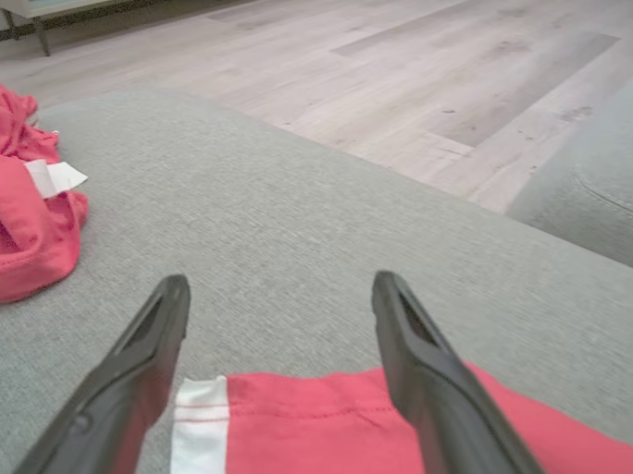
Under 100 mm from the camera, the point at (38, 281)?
nope
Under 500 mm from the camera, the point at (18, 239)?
yep
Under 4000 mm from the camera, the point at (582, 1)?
yep
